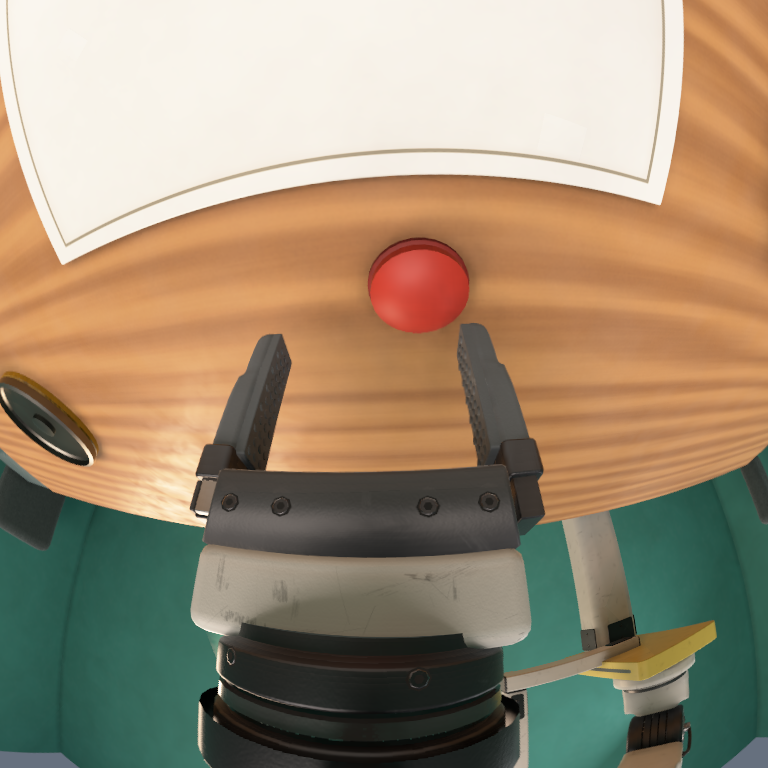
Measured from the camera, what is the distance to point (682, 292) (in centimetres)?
13.7

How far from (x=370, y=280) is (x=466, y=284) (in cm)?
4.2

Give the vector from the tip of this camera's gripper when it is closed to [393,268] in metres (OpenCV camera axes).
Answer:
(0.009, -0.031, -0.001)

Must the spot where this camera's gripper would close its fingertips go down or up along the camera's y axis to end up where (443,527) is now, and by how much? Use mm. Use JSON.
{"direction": "down", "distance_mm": 45}

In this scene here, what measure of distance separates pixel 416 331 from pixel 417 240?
0.043 m

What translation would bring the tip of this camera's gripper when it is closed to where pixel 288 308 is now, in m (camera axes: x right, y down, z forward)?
(-0.043, -0.021, 0.027)

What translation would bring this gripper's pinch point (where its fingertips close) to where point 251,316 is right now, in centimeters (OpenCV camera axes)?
(-6.4, -1.9, 3.0)

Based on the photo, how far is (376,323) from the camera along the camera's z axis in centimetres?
16.5

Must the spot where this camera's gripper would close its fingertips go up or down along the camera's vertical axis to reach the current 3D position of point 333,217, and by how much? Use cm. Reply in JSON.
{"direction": "up", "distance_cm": 5.2}

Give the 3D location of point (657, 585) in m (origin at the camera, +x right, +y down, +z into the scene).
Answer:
(1.886, 1.389, 1.397)

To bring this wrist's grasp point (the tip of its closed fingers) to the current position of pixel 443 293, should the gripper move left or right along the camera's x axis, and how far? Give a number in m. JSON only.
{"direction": "right", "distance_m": 0.030}

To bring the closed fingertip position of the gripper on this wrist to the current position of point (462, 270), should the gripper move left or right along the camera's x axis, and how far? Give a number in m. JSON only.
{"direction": "right", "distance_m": 0.038}

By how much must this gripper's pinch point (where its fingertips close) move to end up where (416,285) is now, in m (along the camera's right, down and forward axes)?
(0.018, -0.024, -0.001)

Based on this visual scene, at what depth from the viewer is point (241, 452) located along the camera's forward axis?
8.8 cm

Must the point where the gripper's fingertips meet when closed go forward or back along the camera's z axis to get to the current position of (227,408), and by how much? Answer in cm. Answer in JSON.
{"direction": "back", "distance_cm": 3.0}

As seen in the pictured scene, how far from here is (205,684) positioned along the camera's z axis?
1227 mm

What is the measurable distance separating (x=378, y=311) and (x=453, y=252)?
43mm

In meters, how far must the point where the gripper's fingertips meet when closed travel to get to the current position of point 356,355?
0.053

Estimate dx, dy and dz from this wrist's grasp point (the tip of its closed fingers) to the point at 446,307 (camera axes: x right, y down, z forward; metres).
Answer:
(0.032, -0.017, 0.008)

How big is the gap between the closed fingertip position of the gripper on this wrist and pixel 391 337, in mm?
44
